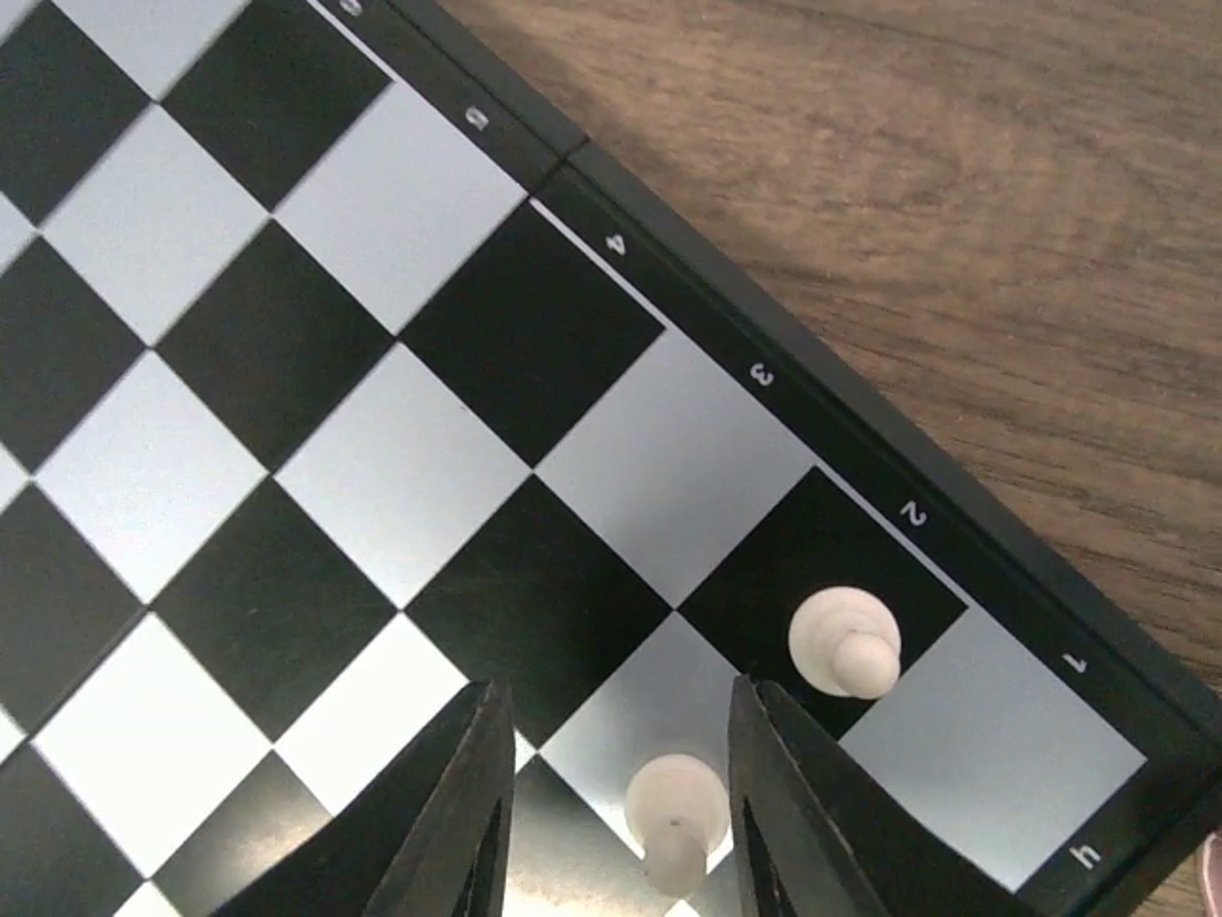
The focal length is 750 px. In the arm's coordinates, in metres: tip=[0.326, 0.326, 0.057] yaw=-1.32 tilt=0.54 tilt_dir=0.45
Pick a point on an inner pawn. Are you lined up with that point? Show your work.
Inner pawn: at (678, 812)
Going straight down, the gripper lands at: (635, 691)
Gap right in the picture ≈ 0.008 m
Gap up in the picture ≈ -0.014 m
Picture right, in the arm's axes = (cos(yaw), sin(yaw)) = (cos(-1.32), sin(-1.32)) = (0.248, -0.969)
Picture up, in the arm's axes = (-sin(yaw), cos(yaw)) = (0.969, 0.248)
Move = gap right * picture right + gap up * picture up = 0.008 * (0.248, -0.969) + (-0.014) * (0.969, 0.248) = (-0.012, -0.011) m
New position = tip + move = (0.326, 0.326) + (-0.012, -0.011) = (0.314, 0.315) m
Length of the move = sqrt((-0.012)^2 + (-0.011)^2) = 0.016 m
Lined up (within 0.02 m)? 0.016 < 0.02, so yes
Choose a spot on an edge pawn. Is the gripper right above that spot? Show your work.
Edge pawn: at (844, 640)
Going straight down, the gripper lands at: (635, 691)
Gap right in the picture ≈ 0.029 m
Gap up in the picture ≈ 0.011 m
Picture right, in the arm's axes = (cos(yaw), sin(yaw)) = (cos(-1.32), sin(-1.32)) = (0.248, -0.969)
Picture up, in the arm's axes = (-sin(yaw), cos(yaw)) = (0.969, 0.248)
Move = gap right * picture right + gap up * picture up = 0.029 * (0.248, -0.969) + 0.011 * (0.969, 0.248) = (0.018, -0.025) m
New position = tip + move = (0.326, 0.326) + (0.018, -0.025) = (0.344, 0.301) m
Length of the move = sqrt(0.018^2 + (-0.025)^2) = 0.031 m
Lined up (within 0.02 m)? 0.031 >= 0.02, so no
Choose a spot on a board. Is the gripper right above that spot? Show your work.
Board: at (289, 480)
Going straight down, the gripper lands at: (635, 691)
Gap right in the picture ≈ -0.058 m
Gap up in the picture ≈ 0.033 m
Picture right, in the arm's axes = (cos(yaw), sin(yaw)) = (cos(-1.32), sin(-1.32)) = (0.248, -0.969)
Picture up, in the arm's axes = (-sin(yaw), cos(yaw)) = (0.969, 0.248)
Move = gap right * picture right + gap up * picture up = -0.058 * (0.248, -0.969) + 0.033 * (0.969, 0.248) = (0.018, 0.064) m
New position = tip + move = (0.326, 0.326) + (0.018, 0.064) = (0.344, 0.390) m
Length of the move = sqrt(0.018^2 + 0.064^2) = 0.066 m
Lined up (within 0.02 m)? 0.066 >= 0.02, so no
